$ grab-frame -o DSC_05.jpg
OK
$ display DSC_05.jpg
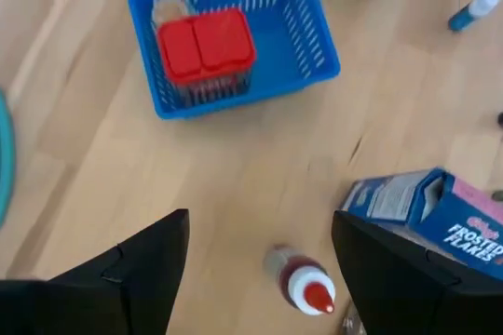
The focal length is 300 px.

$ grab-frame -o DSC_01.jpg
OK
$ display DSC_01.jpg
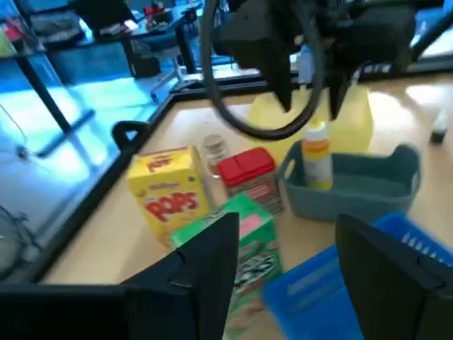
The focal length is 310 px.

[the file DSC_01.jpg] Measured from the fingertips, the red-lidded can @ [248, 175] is 23.8 cm away.
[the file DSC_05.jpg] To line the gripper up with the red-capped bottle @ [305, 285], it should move 3.5 cm right and 7.7 cm down.
